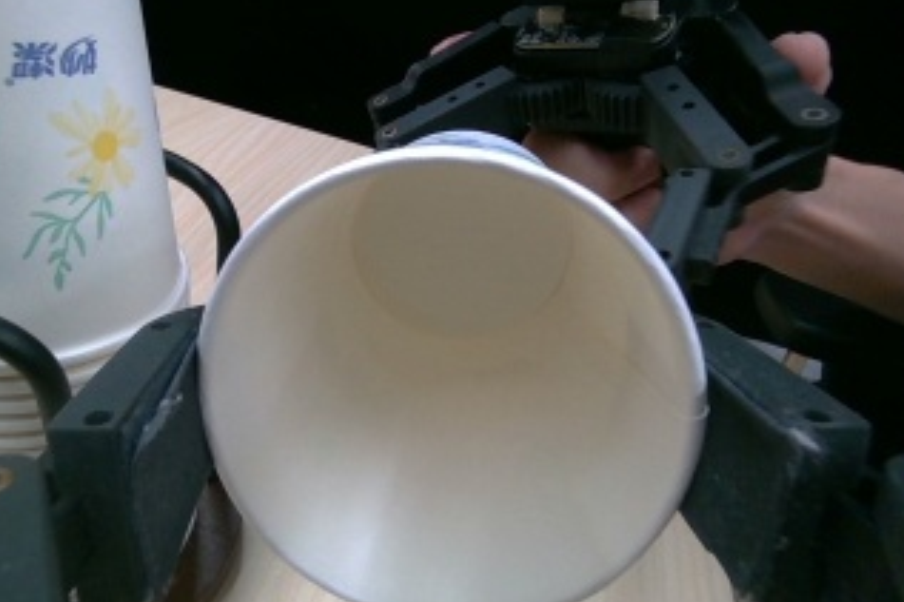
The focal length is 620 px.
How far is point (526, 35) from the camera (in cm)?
19.9
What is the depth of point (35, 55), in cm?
10.3
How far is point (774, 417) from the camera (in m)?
0.066
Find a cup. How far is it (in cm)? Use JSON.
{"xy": [452, 392], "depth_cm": 12.1}
